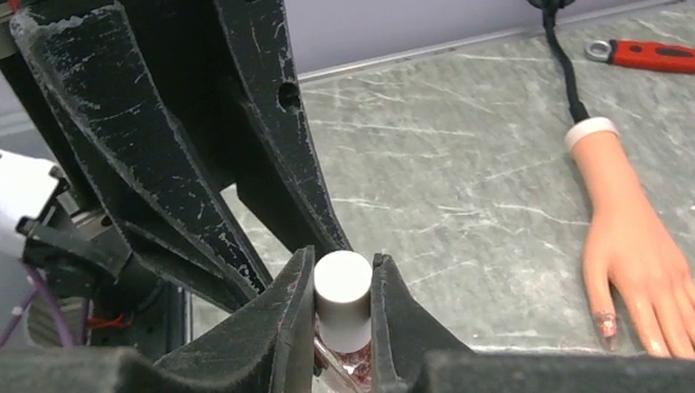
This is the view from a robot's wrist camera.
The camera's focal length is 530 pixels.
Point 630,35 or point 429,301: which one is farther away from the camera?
Point 630,35 is more distant.
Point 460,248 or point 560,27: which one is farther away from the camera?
Point 560,27 is more distant.
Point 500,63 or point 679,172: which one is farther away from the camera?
Point 500,63 is more distant.
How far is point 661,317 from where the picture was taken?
16.2 inches from the camera.
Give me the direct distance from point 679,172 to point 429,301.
Best guess: 11.3 inches.
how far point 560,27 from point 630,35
Roughly 3.3 inches.
